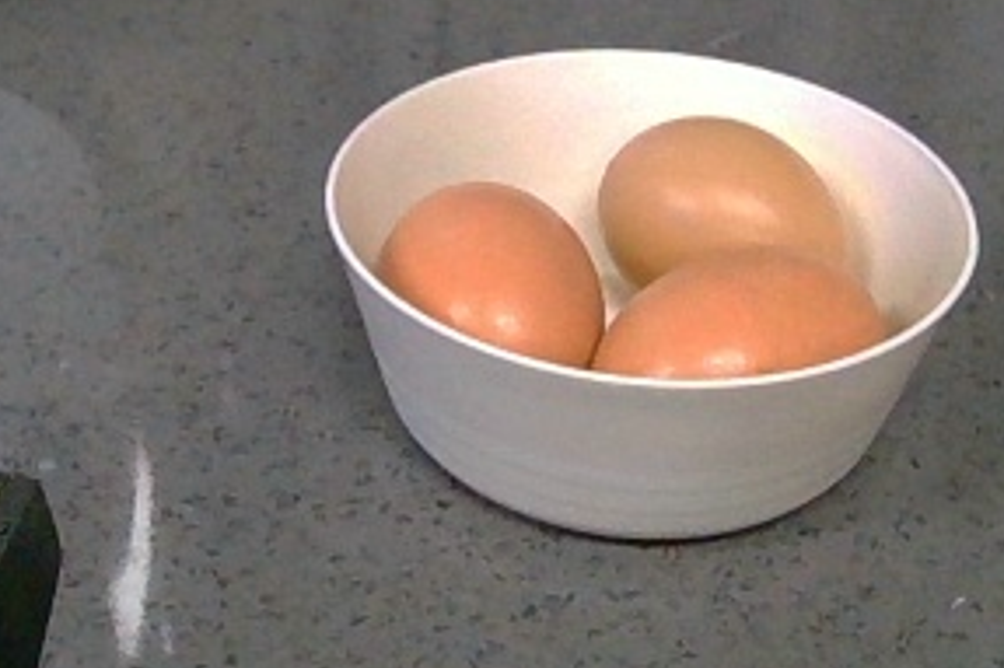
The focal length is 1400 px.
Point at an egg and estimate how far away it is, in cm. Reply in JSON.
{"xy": [484, 257], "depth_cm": 25.0}
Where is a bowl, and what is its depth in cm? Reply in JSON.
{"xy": [575, 449], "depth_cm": 22.6}
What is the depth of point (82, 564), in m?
0.24
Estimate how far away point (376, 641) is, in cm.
22.8
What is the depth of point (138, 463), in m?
0.26
